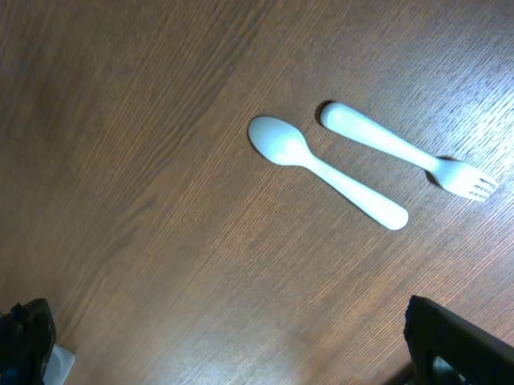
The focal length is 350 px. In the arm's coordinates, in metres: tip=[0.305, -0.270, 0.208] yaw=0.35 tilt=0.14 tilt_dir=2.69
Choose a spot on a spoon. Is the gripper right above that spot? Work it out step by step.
Spoon: at (277, 139)
Going straight down, the gripper lands at: (246, 151)
Gap right in the picture ≈ 0.025 m
Gap up in the picture ≈ 0.013 m
Picture right, in the arm's axes = (cos(yaw), sin(yaw)) = (cos(0.35), sin(0.35)) = (0.939, 0.343)
Picture up, in the arm's axes = (-sin(yaw), cos(yaw)) = (-0.343, 0.939)
Move = gap right · picture right + gap up · picture up = 0.025 · (0.939, 0.343) + 0.013 · (-0.343, 0.939) = (0.019, 0.021) m
Target = tip + move = (0.305, -0.270) + (0.019, 0.021) = (0.324, -0.249) m
Length of the move = √(0.019² + 0.021²) = 0.028 m
Lined up (within 0.02 m)? 0.028 ≥ 0.02, so no
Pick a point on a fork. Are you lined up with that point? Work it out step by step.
Fork: at (460, 178)
Going straight down, the gripper lands at: (246, 151)
Gap right in the picture ≈ 0.173 m
Gap up in the picture ≈ -0.014 m
Picture right, in the arm's axes = (cos(yaw), sin(yaw)) = (cos(0.35), sin(0.35)) = (0.939, 0.343)
Picture up, in the arm's axes = (-sin(yaw), cos(yaw)) = (-0.343, 0.939)
Move = gap right · picture right + gap up · picture up = 0.173 · (0.939, 0.343) + (-0.014) · (-0.343, 0.939) = (0.167, 0.046) m
Target = tip + move = (0.305, -0.270) + (0.167, 0.046) = (0.472, -0.224) m
Length of the move = √(0.167² + 0.046²) = 0.173 m
Lined up (within 0.02 m)? 0.173 ≥ 0.02, so no
